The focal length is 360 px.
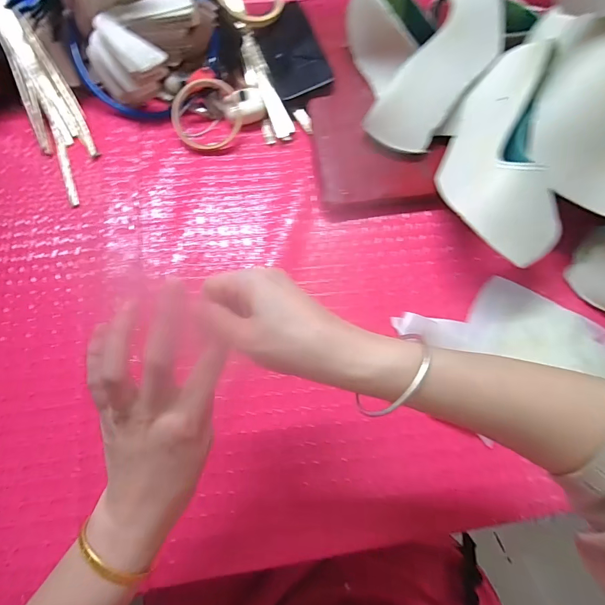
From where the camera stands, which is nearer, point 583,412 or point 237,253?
point 583,412

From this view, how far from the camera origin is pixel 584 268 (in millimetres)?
419

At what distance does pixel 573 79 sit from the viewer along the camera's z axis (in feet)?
1.180

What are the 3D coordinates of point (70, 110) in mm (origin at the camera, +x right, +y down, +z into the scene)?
(-304, -250, 432)

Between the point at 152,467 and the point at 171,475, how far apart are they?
0.038 feet

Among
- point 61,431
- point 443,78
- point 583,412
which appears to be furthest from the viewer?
point 443,78

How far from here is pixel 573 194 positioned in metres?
0.380

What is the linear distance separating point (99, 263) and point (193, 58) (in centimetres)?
30.1

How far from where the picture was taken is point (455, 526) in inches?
13.08

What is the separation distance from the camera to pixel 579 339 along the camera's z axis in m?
0.400

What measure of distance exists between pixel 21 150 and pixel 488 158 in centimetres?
55.9

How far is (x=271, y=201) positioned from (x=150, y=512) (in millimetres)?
339

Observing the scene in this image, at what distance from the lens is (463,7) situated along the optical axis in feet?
1.388

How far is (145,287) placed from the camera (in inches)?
14.72

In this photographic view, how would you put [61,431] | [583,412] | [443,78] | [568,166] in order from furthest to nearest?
[443,78]
[568,166]
[61,431]
[583,412]

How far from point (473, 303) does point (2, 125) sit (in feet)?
2.094

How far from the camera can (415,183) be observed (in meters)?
0.432

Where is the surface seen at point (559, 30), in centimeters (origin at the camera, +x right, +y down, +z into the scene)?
(27.1, -29.2, 40.6)

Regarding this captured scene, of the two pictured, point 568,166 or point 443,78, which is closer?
point 568,166

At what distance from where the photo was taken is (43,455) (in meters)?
0.319

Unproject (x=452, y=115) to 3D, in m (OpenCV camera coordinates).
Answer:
(0.172, -0.219, 0.434)

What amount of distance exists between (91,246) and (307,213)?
10.00 inches

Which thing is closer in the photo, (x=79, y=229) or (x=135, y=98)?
(x=79, y=229)
